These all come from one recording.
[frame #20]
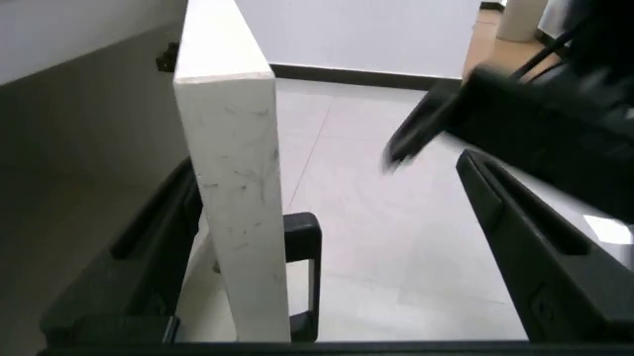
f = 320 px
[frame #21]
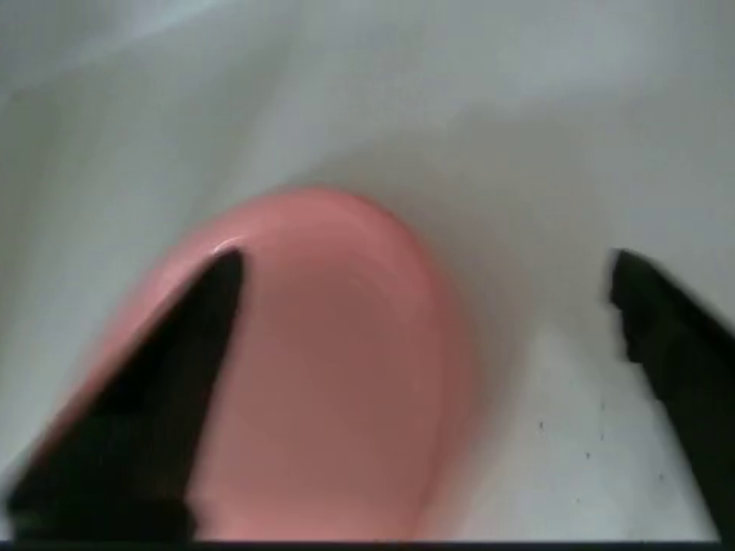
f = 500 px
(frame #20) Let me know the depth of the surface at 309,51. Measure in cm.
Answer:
About 122.1 cm.
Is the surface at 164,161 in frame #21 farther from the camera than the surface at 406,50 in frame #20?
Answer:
No.
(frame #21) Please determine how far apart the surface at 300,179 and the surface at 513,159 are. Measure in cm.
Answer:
About 10.5 cm.
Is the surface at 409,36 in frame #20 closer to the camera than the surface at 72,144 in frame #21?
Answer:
No.
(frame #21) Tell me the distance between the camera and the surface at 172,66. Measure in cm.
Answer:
About 35.4 cm.
